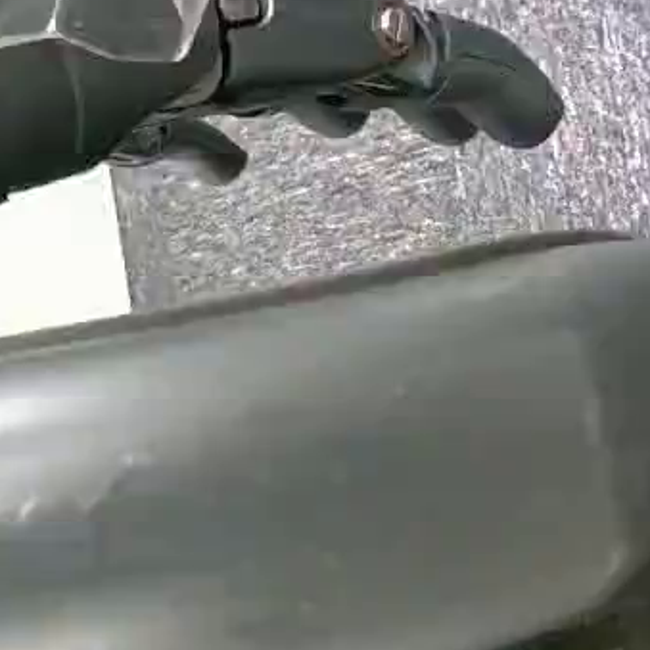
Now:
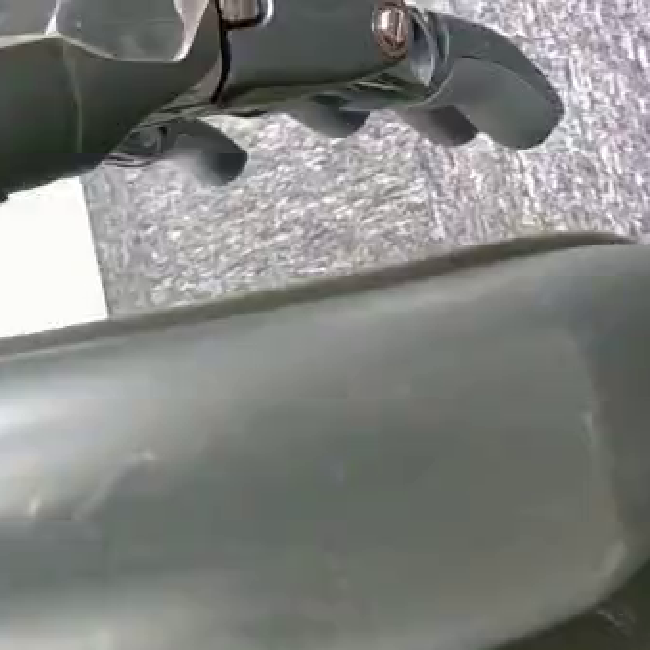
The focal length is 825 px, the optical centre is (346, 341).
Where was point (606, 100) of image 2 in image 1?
[638, 63]
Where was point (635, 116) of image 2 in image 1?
out of view
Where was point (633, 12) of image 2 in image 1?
out of view
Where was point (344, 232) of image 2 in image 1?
[363, 188]
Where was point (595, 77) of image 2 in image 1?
[628, 39]
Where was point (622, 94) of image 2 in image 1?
out of view
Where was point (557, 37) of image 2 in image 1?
out of view
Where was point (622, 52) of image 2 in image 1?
out of view
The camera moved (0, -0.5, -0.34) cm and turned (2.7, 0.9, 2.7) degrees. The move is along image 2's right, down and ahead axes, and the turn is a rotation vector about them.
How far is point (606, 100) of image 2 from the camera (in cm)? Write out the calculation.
In image 1: (638, 63)
Lens distortion: small
With the camera's turn undone = (638, 63) rotated by (-2.7, -0.9, -2.7) degrees = (607, 94)
Shift in y = 94 − 100 = -6 px, too small to triangulate
Depth ≈ 78.5 cm
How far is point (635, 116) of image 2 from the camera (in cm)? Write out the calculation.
In image 1: out of view, so can't triangulate
Depth ≈ 76.5 cm
